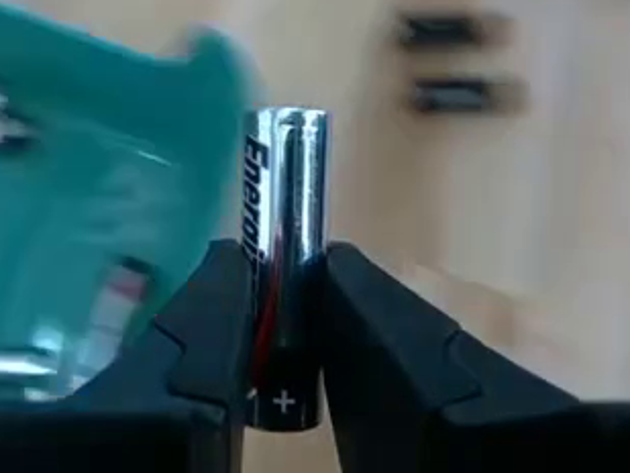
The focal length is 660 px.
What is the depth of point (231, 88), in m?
0.195
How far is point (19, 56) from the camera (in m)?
0.247
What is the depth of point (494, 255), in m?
0.257
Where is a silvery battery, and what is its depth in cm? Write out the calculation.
Location: (286, 266)
Edge pixels: (276, 431), (288, 107)
Span in the image = √((288 - 276)² + (431 - 107)²) = 324 px
True span ≈ 4.6 cm
Distance = focal length × true span / span in the image = 660 × 4.6 / 324 = 9.4 cm
